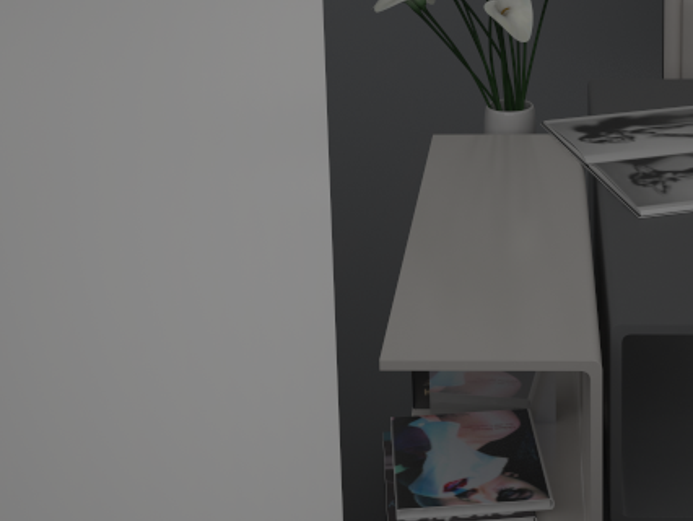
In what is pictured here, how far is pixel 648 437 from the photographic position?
2359 mm

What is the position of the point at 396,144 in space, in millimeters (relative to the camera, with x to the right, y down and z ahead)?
(130, -304, 3836)

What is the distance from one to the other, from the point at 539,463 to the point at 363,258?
0.98 meters

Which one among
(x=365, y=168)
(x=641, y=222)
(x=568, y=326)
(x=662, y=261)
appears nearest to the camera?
(x=568, y=326)

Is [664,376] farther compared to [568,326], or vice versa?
[664,376]

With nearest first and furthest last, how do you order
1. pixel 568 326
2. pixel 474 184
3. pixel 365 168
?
pixel 568 326, pixel 474 184, pixel 365 168

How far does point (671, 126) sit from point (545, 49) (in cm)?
191

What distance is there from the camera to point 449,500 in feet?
7.12

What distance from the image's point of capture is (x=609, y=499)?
88.2 inches

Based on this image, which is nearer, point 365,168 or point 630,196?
point 630,196

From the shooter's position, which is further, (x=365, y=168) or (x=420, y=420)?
(x=365, y=168)

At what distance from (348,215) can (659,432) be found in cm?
118

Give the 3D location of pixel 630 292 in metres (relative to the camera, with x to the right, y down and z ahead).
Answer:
(0.42, 0.05, 2.14)

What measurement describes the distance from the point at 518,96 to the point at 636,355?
2.24 feet

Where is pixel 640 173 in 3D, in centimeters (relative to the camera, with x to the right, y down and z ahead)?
(53, -15, 256)

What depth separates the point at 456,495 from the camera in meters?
2.18

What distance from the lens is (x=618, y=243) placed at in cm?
232

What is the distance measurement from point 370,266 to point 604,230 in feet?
2.65

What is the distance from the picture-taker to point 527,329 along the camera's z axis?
2050 millimetres

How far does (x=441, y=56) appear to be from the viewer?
465cm

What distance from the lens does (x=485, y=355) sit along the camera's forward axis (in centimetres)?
199

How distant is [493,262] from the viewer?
227 cm

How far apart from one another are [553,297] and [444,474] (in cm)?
31
